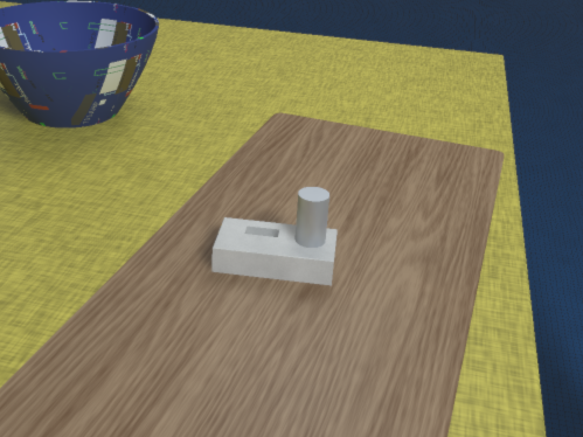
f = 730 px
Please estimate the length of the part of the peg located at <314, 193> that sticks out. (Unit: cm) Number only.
3.4
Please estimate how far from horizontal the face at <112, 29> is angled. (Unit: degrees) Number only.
68
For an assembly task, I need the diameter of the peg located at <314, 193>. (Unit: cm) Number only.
2.0
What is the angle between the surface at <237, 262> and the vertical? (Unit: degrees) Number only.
0
